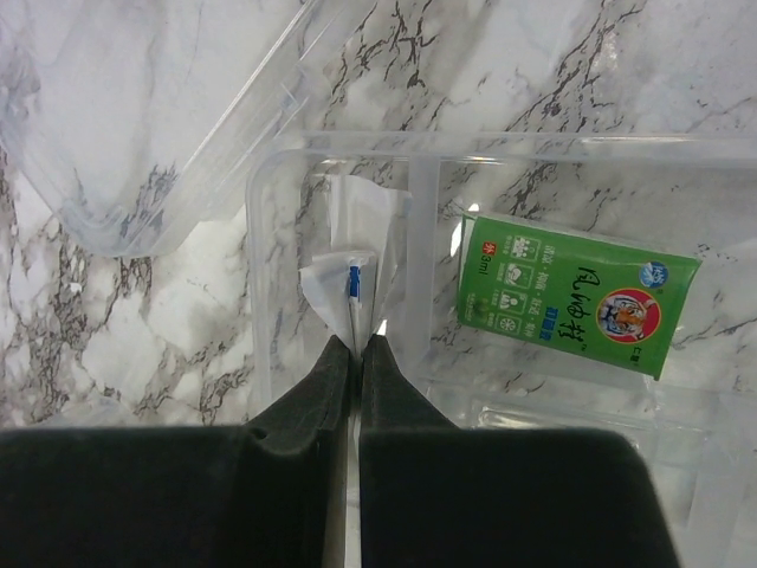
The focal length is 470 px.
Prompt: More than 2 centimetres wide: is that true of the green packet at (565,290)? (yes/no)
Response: yes

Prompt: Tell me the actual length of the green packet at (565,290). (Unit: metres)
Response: 0.056 metres or so.

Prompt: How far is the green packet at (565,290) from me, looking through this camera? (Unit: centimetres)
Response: Depth: 12.4 centimetres.

